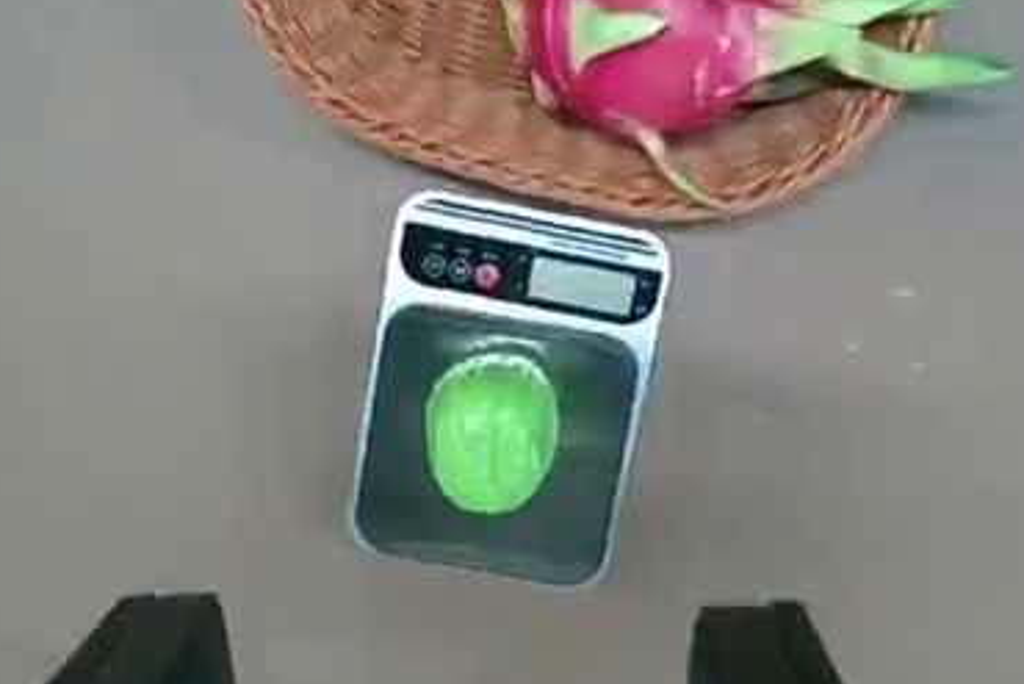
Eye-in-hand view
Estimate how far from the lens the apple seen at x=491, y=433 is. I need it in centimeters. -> 50.6 cm.
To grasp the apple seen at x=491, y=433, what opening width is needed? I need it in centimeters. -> 6.4 cm.
